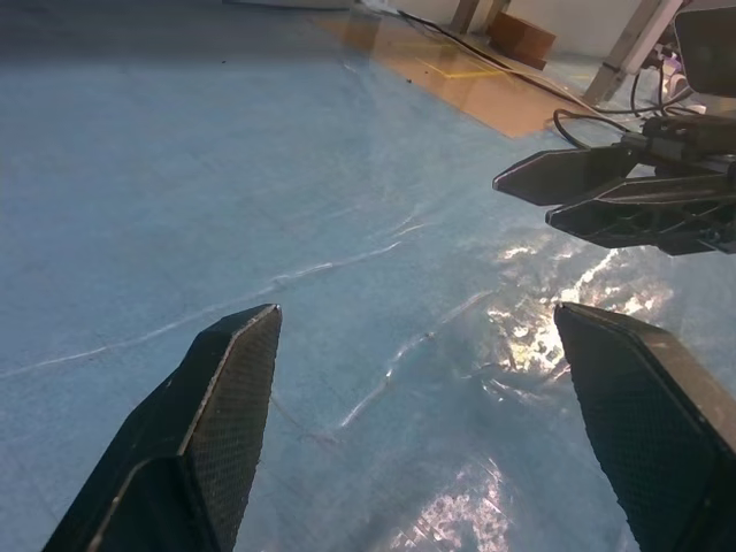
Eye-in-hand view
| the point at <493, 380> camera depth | 20cm |
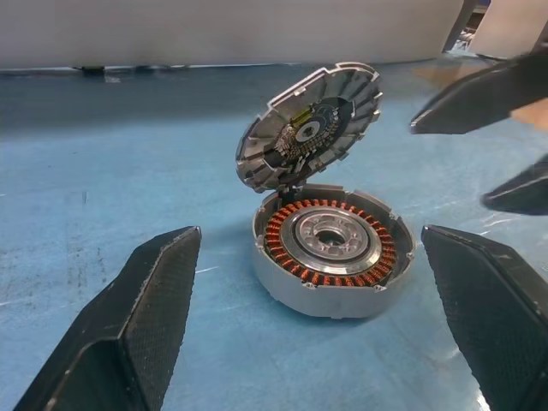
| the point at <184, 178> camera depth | 29cm |
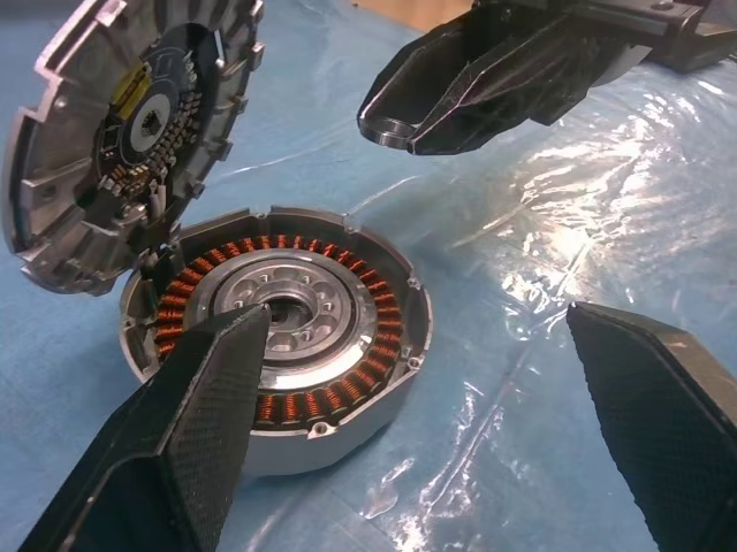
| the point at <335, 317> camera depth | 14cm |
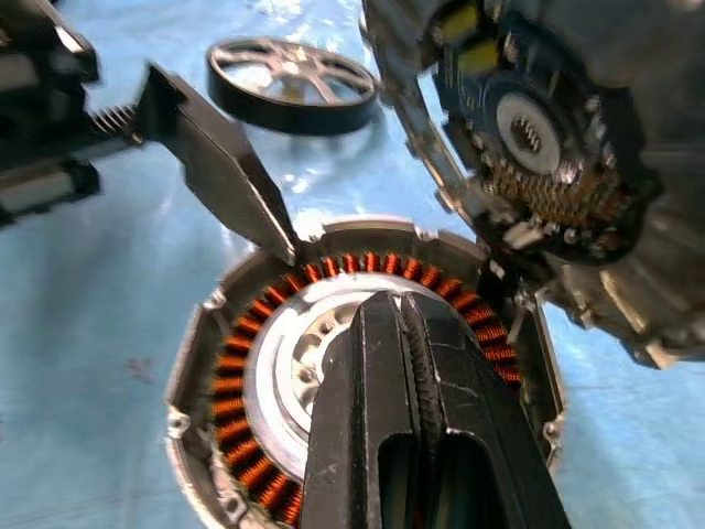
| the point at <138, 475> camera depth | 12cm |
